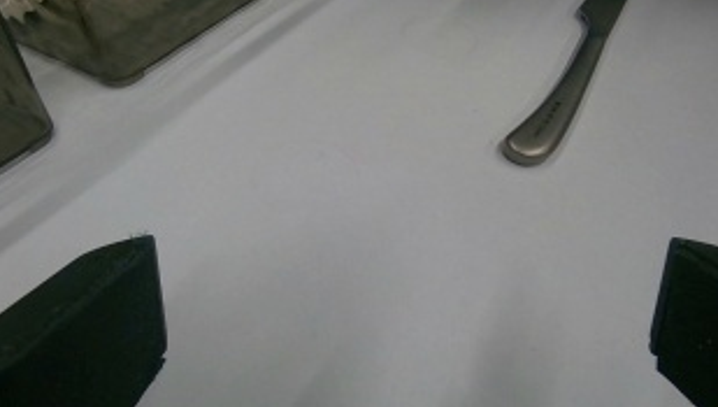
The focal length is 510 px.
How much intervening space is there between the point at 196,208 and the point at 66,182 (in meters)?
0.049

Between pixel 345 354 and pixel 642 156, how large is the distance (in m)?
0.150

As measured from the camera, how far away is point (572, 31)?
0.898 feet

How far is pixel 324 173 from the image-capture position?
7.50 inches

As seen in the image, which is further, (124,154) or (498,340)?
(124,154)

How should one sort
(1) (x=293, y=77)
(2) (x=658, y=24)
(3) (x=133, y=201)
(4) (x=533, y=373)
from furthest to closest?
(2) (x=658, y=24)
(1) (x=293, y=77)
(3) (x=133, y=201)
(4) (x=533, y=373)

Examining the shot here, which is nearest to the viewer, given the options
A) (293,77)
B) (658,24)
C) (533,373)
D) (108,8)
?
(533,373)

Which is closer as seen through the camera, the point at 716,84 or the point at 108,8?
the point at 108,8

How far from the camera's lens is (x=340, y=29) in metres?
0.260

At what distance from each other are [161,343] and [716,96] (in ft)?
0.876

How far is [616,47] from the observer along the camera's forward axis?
0.264m

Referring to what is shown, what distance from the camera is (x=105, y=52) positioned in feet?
0.672

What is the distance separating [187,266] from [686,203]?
18.3 cm

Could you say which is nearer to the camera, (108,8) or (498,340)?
(498,340)

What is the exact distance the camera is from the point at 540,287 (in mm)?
161

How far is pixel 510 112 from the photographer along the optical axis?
222mm

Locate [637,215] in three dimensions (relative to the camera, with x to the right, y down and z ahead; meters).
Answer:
(0.103, 0.004, 0.185)

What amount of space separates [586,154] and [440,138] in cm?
6.0

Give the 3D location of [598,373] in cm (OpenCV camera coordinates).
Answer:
(6.9, 4.9, 14.2)

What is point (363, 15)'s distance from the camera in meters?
0.272

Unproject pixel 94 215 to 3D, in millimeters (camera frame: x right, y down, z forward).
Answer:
(-90, 4, 171)

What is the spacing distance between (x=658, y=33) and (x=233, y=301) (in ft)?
0.878

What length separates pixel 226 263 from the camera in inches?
6.32
